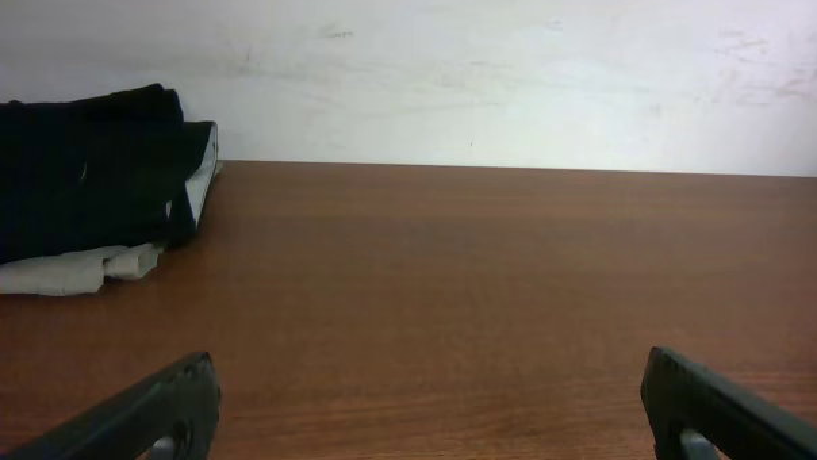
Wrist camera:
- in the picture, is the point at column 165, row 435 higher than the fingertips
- no
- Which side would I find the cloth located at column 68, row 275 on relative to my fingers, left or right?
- left
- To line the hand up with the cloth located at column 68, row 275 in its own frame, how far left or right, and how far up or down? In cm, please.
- left 28.6 cm / down 11.7 cm
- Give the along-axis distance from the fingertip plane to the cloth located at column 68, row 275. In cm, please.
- 21.3 cm
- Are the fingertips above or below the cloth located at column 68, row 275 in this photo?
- below
